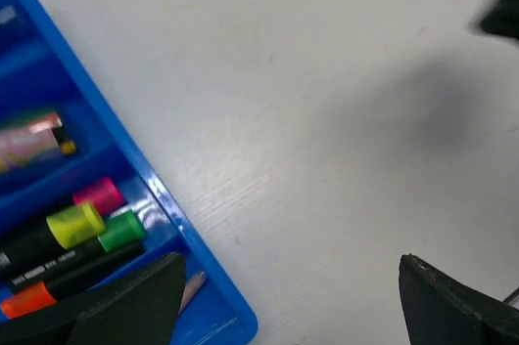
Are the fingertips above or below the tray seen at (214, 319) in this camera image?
above
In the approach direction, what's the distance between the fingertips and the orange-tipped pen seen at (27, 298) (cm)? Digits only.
5.1
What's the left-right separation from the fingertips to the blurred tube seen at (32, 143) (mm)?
left 196
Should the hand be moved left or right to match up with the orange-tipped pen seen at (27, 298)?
left
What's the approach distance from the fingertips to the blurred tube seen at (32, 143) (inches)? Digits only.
5.5
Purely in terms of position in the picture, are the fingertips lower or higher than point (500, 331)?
higher
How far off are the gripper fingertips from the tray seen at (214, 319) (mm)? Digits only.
207
